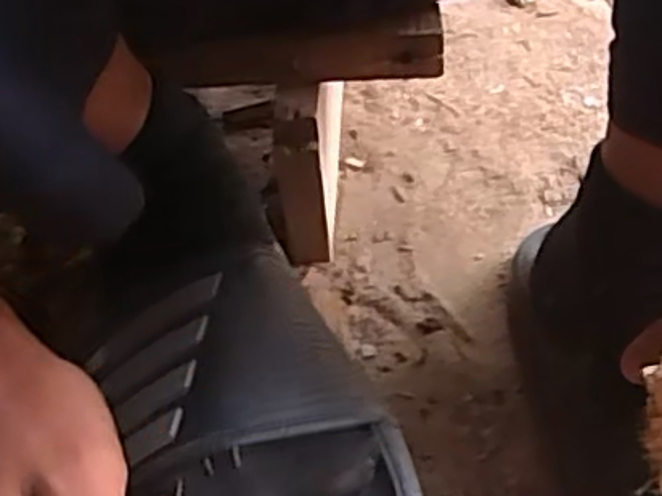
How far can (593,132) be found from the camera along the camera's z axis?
0.621m

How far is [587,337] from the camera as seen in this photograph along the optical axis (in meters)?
0.423

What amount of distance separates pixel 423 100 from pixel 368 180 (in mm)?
98

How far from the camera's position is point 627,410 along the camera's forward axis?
15.91 inches

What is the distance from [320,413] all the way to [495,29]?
17.71 inches

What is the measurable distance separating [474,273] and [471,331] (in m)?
0.043

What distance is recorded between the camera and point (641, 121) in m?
0.333

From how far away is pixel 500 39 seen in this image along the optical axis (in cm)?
69.4

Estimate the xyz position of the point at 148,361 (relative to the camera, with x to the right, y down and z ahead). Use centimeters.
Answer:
(-6.1, 3.9, 34.5)

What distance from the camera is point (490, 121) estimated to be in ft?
2.035

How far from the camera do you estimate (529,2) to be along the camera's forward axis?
0.722m

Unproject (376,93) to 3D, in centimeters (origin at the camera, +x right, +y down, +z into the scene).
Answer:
(3.7, -11.2, 65.5)

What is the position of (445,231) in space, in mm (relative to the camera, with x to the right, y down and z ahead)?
(73, -11, 556)

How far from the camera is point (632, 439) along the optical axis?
1.310 ft

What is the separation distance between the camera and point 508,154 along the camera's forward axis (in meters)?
0.594

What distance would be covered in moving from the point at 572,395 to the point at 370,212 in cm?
19.4
